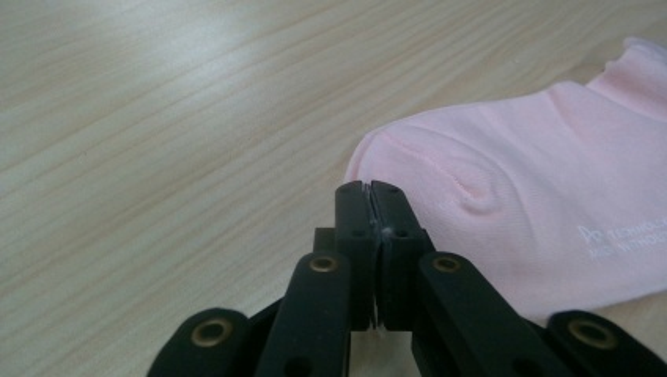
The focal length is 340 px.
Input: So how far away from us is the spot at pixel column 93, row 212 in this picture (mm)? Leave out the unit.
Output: 119
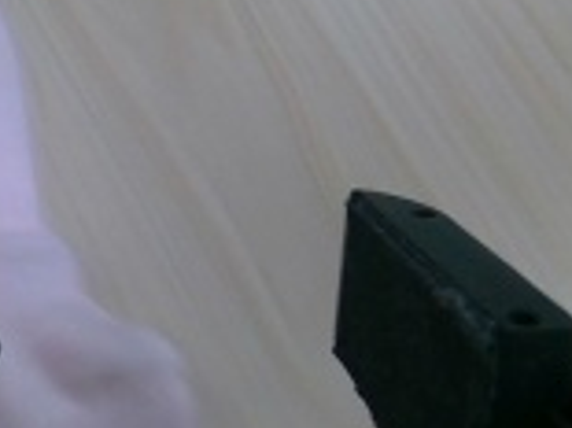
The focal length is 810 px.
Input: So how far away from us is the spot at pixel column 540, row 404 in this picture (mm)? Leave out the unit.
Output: 78
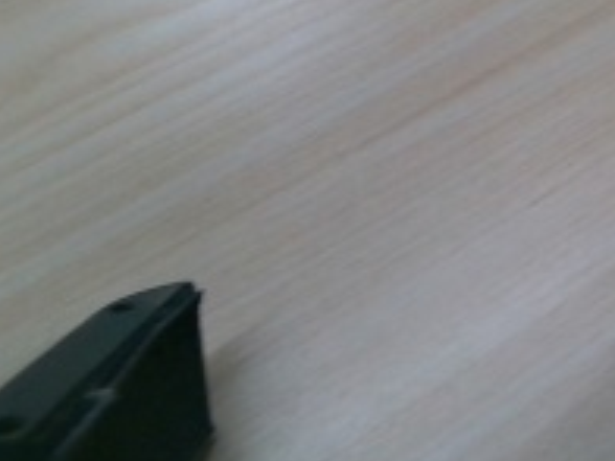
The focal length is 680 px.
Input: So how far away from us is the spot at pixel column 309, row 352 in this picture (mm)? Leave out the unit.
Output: 111
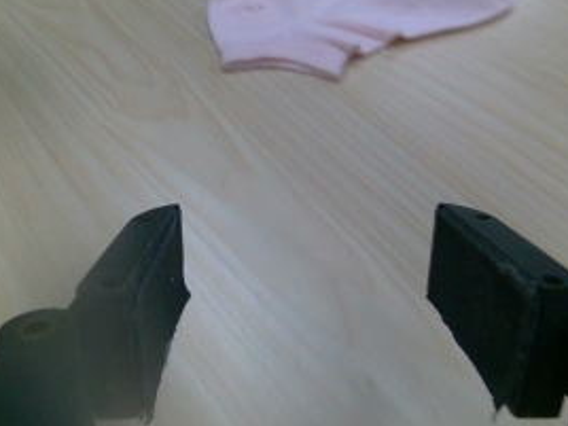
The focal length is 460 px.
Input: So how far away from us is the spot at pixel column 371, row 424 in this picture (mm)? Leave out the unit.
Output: 147
